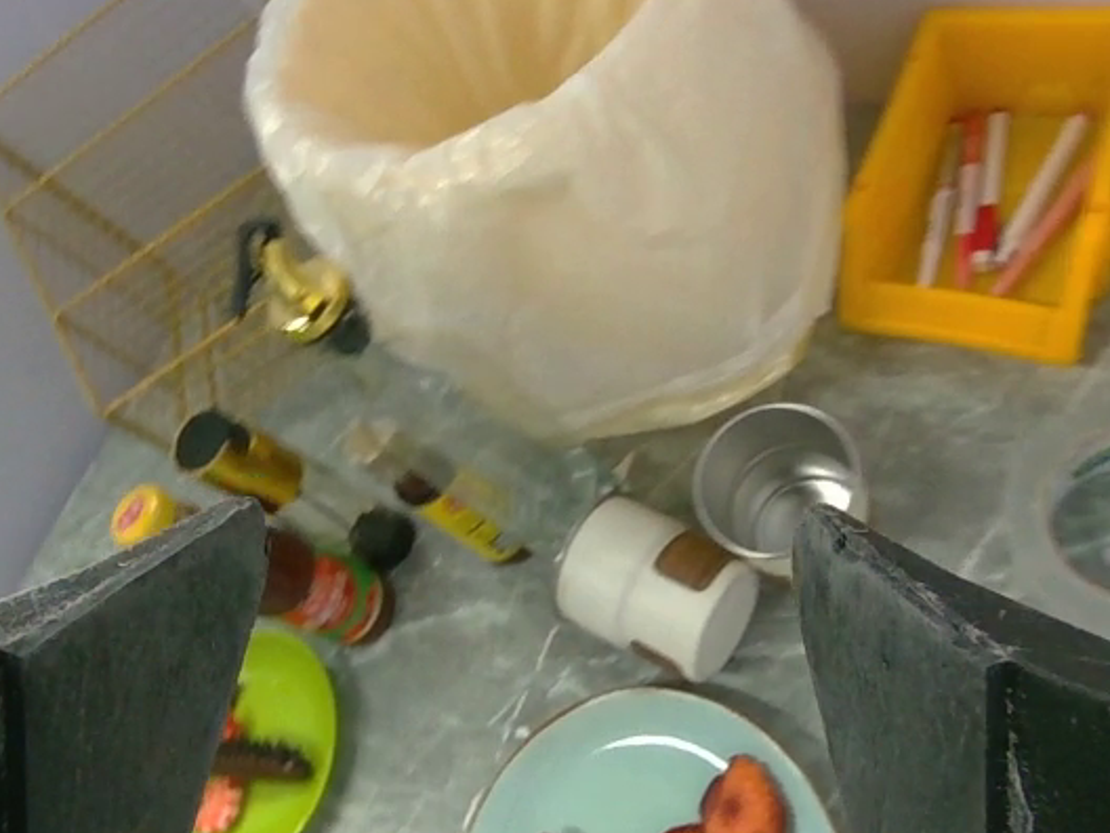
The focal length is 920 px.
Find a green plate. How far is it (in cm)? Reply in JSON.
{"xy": [282, 699], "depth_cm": 59.6}
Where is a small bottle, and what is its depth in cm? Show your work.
Position in the image: (326, 594)
Edge pixels: (310, 630), (337, 557)
Size in pixels = sqrt((337 - 310)**2 + (630 - 557)**2) = 78 px
True size ~ 4.6 cm
Distance = focal length * true size / size in pixels = 920 * 4.6 / 78 = 54.3 cm
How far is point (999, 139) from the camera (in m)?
0.535
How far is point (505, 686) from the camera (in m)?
0.535
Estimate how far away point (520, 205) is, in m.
0.374
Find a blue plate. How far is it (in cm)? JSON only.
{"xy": [610, 773], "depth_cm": 47.3}
